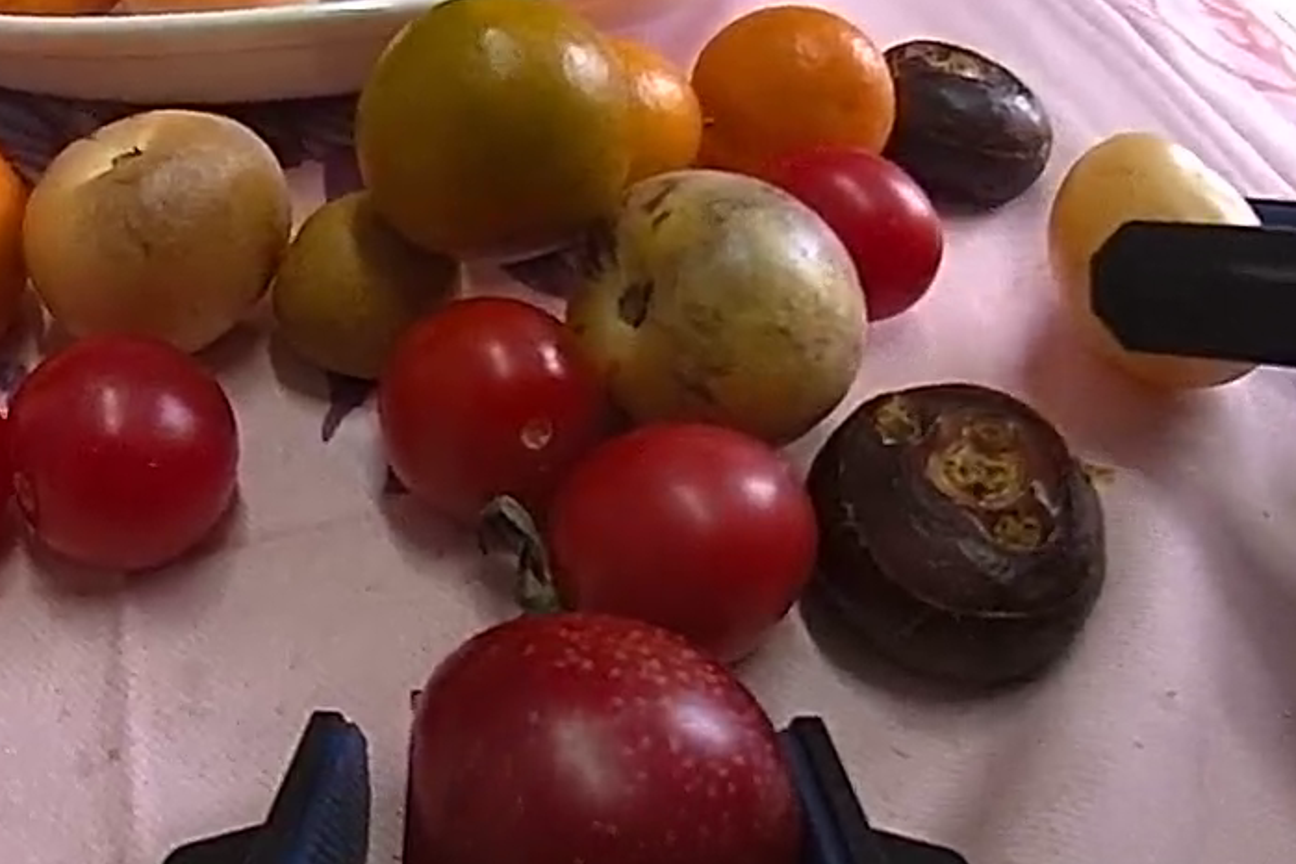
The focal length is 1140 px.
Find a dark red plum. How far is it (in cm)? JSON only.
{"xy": [599, 833], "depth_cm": 9.3}
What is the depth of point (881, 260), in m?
0.168
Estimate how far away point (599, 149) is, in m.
0.141
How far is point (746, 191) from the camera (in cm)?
14.3
